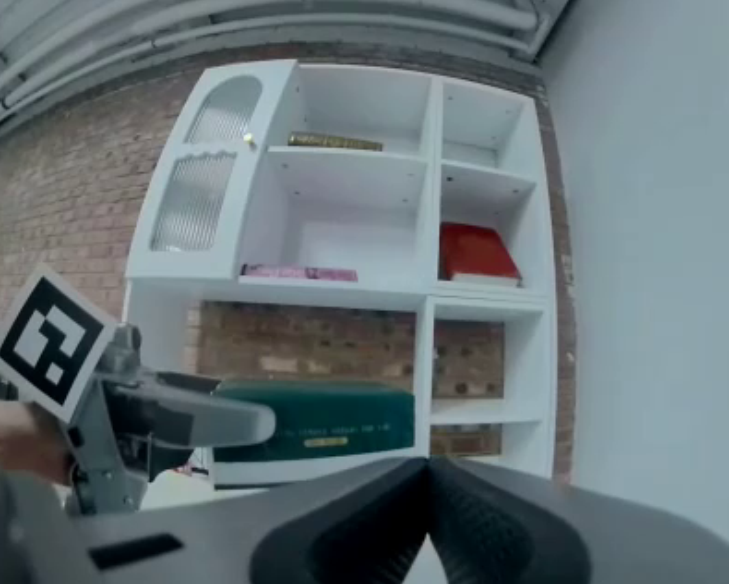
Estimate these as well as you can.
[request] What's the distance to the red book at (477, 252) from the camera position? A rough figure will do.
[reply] 68 cm
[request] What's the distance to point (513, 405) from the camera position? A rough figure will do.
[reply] 63 cm
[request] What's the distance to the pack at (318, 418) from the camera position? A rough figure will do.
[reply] 19 cm
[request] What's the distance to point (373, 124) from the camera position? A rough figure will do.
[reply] 90 cm
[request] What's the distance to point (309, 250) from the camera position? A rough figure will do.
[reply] 85 cm
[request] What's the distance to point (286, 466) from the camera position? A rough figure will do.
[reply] 17 cm
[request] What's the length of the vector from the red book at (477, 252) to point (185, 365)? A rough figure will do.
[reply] 97 cm
